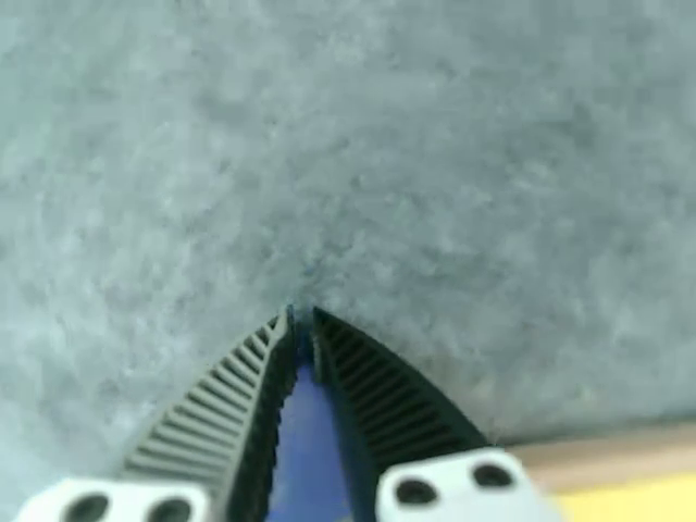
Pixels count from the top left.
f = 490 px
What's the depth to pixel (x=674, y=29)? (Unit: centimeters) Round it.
11 centimeters.
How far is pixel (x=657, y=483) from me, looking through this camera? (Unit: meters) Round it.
0.13 meters.
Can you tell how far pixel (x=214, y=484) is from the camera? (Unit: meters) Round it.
0.07 meters.
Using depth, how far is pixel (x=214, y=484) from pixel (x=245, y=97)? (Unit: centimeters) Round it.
7 centimeters.
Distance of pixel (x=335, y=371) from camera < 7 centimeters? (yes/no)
No.
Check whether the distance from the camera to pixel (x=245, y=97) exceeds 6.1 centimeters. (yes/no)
Yes.
